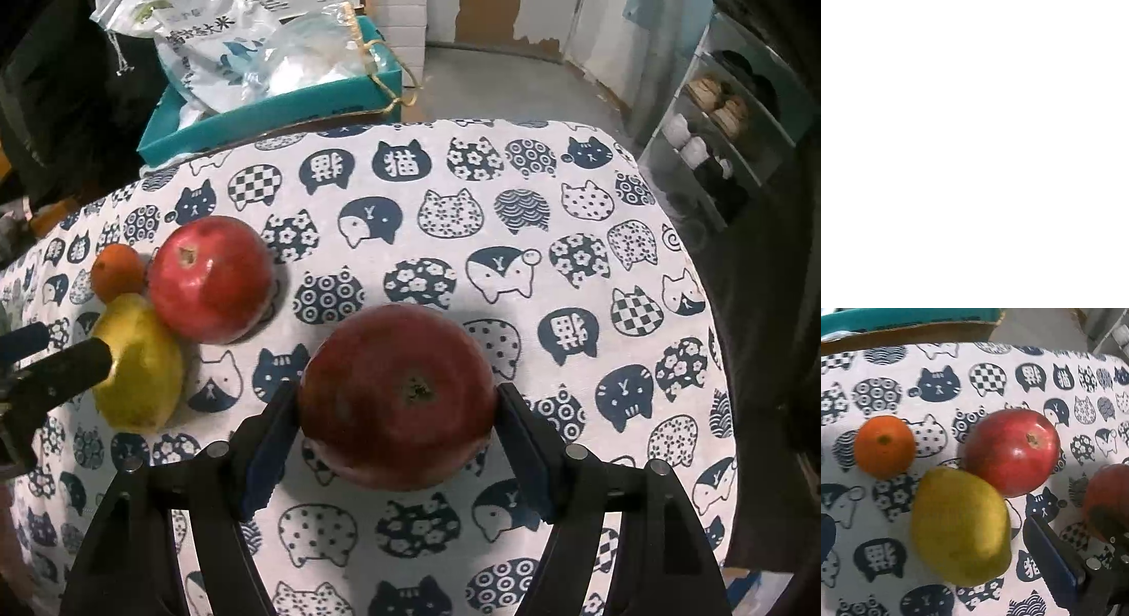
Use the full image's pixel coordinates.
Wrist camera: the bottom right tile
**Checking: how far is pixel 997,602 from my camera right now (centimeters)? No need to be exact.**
I'd say 16 centimeters.

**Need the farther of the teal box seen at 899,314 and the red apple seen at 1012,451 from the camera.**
the teal box

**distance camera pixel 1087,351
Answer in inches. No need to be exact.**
It's roughly 41 inches from the lens.

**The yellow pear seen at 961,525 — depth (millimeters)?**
Close to 121 millimeters.

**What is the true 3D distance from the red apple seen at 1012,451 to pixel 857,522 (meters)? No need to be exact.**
About 0.12 meters, straight-line.

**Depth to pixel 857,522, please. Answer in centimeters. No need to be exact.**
The depth is 15 centimeters.

